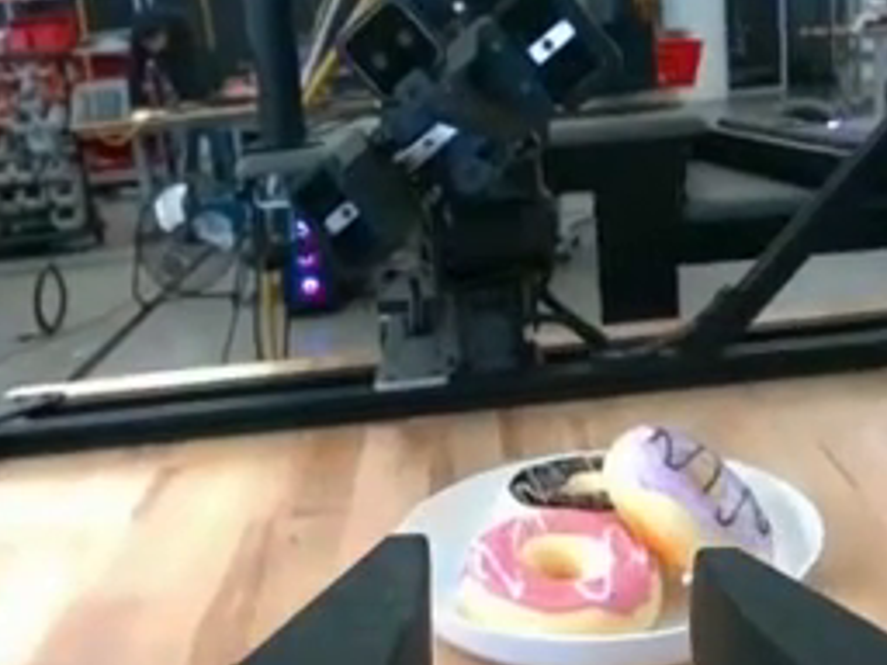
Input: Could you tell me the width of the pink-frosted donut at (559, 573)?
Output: ~7.2 cm.
